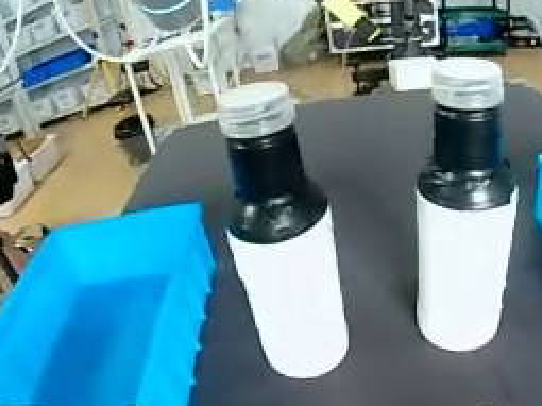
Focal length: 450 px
is the bottle at pixel (468, 194) over 3 centimetres wide
Answer:
yes
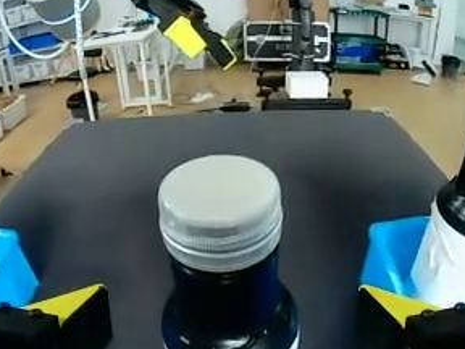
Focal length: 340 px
is the cap at pixel (222, 214) over 1.8 centimetres wide
Answer:
yes
